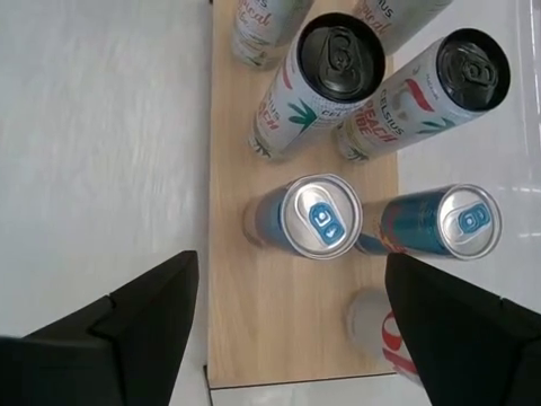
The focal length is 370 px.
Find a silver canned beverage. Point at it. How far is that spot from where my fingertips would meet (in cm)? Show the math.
Where the fingertips would meet: pixel (296, 267), depth ~ 10.9 cm
Silver canned beverage: pixel (302, 220), depth ~ 22.0 cm
Forward = object depth - fingertip depth = 22.0 - 10.9 = 11.1 cm
Right of the fingertips ~ 1.5 cm
Down from the fingertips ~ -0.9 cm
Distance = sqrt(forward**2 + right**2 + down**2) = sqrt(11.1**2 + 1.5**2 + (-0.9)**2) = 11.2 cm
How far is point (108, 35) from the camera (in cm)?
37.8
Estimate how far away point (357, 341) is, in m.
0.34
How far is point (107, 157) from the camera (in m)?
0.37
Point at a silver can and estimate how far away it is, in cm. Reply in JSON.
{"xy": [397, 17], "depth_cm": 28.2}
